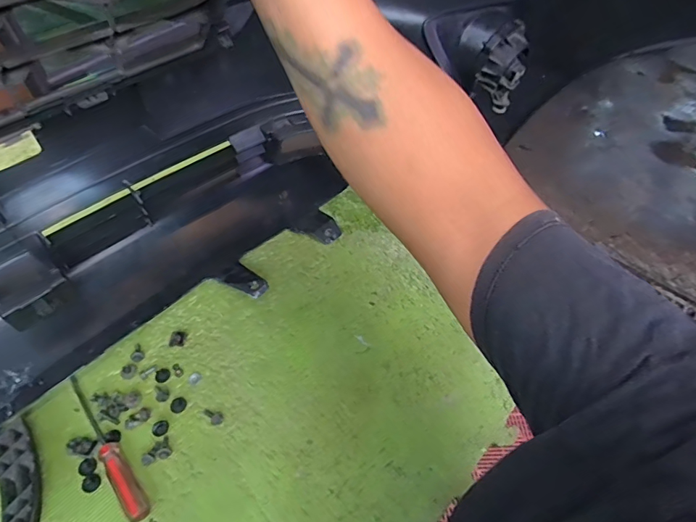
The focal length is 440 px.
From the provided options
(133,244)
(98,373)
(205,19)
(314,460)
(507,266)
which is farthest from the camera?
(133,244)

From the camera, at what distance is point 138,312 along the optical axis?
1.928 feet

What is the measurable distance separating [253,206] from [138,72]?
0.281m

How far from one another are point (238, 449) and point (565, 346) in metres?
0.416

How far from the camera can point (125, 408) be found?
544mm

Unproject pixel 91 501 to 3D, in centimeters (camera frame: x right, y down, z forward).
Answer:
(-28.3, 26.5, 48.5)

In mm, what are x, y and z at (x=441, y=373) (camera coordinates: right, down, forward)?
(123, 149, 580)

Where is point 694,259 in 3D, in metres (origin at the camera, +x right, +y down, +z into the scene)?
(1.780, -0.006, 2.259)

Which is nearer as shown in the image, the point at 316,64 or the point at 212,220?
the point at 316,64

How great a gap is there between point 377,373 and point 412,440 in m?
0.091

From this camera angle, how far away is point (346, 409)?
1.798 feet

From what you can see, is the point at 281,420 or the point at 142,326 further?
the point at 142,326

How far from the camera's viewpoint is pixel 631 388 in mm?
221

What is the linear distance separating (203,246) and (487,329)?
0.507 meters

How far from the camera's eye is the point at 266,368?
0.571 m

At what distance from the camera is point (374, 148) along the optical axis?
0.286 metres

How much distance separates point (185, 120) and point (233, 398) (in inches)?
14.31

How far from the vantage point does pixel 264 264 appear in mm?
661

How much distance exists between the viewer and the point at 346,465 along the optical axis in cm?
51.6

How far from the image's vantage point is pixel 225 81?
1.886 feet

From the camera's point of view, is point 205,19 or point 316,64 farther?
point 205,19

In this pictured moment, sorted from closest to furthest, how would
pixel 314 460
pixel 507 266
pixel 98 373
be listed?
1. pixel 507 266
2. pixel 314 460
3. pixel 98 373

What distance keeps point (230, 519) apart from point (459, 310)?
0.369m
